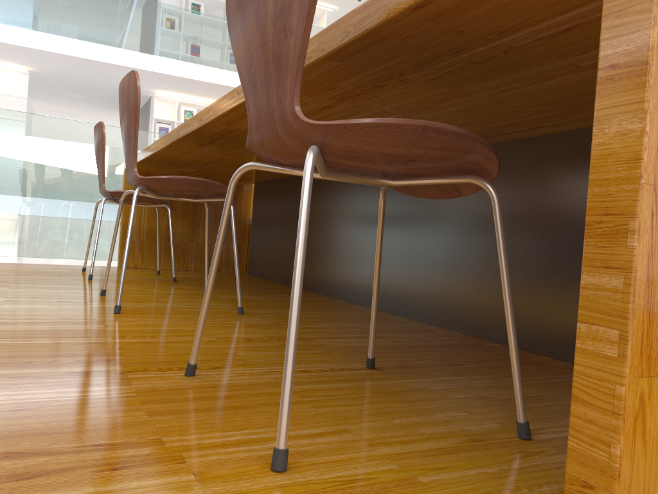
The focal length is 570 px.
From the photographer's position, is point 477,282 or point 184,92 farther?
point 184,92

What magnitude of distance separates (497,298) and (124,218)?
2.35 metres

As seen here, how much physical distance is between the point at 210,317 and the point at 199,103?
802 centimetres

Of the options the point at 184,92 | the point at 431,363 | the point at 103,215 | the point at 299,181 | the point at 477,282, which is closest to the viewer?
the point at 431,363

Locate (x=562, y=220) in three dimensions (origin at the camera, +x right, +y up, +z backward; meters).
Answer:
(0.57, 0.06, -1.39)

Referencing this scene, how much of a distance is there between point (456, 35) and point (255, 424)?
0.61 m

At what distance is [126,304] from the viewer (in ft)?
5.85

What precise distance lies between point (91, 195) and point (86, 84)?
6417mm

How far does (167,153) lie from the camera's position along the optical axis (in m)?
2.38

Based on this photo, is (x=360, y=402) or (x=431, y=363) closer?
(x=360, y=402)

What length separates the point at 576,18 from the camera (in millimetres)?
735

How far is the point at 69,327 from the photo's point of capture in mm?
1339

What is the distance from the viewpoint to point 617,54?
46 centimetres

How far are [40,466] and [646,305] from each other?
0.58 meters

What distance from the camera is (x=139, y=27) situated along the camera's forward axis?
7.72m

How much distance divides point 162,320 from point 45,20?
7.16 metres

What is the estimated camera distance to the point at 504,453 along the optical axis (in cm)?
71

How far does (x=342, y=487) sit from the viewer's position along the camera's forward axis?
58 cm

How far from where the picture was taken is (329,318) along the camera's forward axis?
1803 mm

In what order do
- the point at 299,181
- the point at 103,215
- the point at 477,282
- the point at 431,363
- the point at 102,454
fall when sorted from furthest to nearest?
the point at 103,215, the point at 299,181, the point at 477,282, the point at 431,363, the point at 102,454

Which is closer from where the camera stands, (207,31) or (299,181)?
(299,181)

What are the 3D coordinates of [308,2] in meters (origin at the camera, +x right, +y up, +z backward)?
(-0.02, 0.29, -0.67)

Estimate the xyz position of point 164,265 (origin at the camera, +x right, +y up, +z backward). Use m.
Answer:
(-0.97, -0.11, -3.35)
